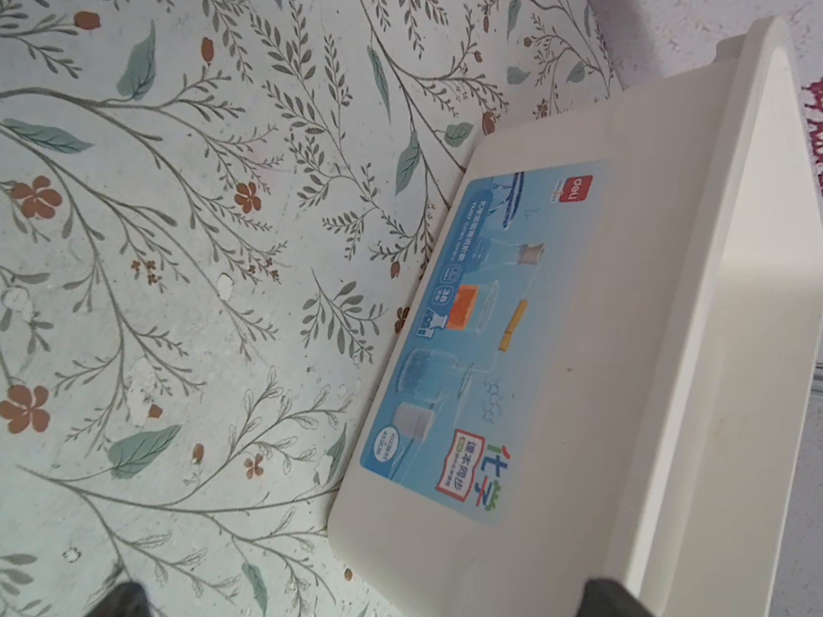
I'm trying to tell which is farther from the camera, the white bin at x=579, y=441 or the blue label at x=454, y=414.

The blue label.

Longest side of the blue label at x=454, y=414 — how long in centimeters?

About 18.0 cm.

